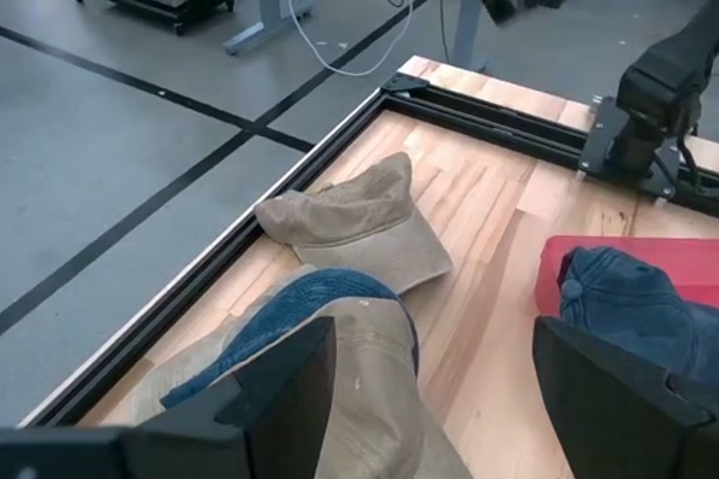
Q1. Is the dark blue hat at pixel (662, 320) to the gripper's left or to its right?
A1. right

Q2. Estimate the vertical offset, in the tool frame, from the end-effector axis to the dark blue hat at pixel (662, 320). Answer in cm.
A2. 12.4 centimeters down

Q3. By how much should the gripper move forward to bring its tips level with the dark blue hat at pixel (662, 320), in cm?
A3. around 24.9 centimeters

